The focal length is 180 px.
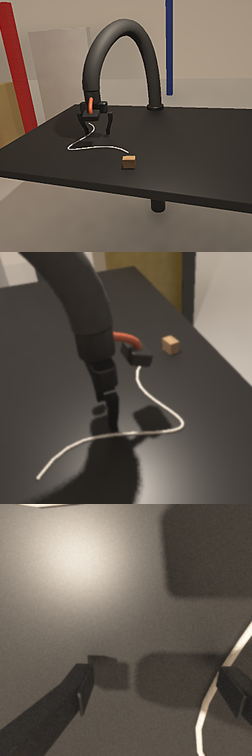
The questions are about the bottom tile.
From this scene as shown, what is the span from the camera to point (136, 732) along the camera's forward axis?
0.490ft

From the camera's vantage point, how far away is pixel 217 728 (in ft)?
0.47

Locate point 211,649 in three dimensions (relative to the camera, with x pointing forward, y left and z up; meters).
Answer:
(0.116, -0.057, -0.013)

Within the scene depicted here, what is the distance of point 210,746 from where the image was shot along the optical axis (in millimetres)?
151

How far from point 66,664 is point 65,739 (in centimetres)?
7.7

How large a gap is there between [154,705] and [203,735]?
2.10 inches

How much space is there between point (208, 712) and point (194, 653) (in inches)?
2.19

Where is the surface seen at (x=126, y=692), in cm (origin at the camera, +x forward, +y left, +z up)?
(13.4, -0.1, -4.7)

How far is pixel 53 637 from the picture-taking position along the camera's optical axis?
0.12 m

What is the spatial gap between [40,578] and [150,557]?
0.07m

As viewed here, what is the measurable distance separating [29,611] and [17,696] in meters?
0.07

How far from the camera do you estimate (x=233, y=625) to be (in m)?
0.11

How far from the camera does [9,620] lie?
0.387ft

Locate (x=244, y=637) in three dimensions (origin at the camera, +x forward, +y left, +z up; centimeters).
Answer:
(10.7, -7.5, -0.5)

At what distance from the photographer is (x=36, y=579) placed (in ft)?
0.35

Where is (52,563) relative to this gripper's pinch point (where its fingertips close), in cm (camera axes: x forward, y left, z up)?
(-0.9, 6.0, 6.6)

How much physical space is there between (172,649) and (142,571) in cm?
5.4

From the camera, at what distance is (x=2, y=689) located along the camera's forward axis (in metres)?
0.14

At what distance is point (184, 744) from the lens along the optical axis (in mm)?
151
